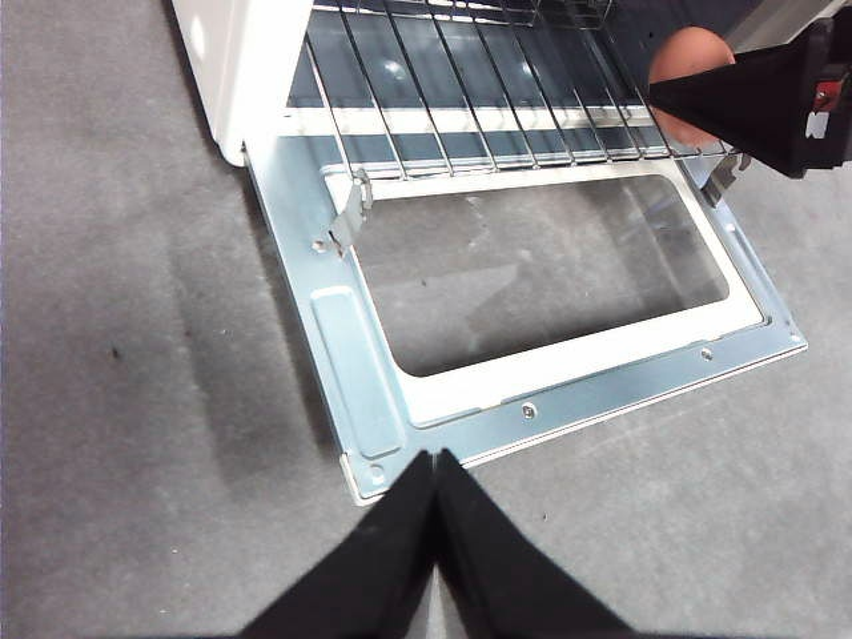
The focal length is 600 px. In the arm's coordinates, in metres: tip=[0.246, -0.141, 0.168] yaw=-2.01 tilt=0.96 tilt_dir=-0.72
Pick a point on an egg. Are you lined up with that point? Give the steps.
Egg: at (686, 68)
Where the gripper would land if lowered straight down: (304, 579)
Gap right in the image ~ 0.149 m
Gap up in the image ~ 0.233 m
Image right, in the arm's axes = (cos(yaw), sin(yaw)) = (cos(-2.01), sin(-2.01)) = (-0.425, -0.905)
Image up, in the arm's axes = (-sin(yaw), cos(yaw)) = (0.905, -0.425)
Move = gap right * image right + gap up * image up = 0.149 * (-0.425, -0.905) + 0.233 * (0.905, -0.425) = (0.148, -0.234) m
Goal = tip + move = (0.246, -0.141) + (0.148, -0.234) = (0.394, -0.375) m
Length of the move = sqrt(0.148**2 + (-0.234)**2) = 0.277 m
Lined up (within 0.02 m)? 0.277 >= 0.02, so no
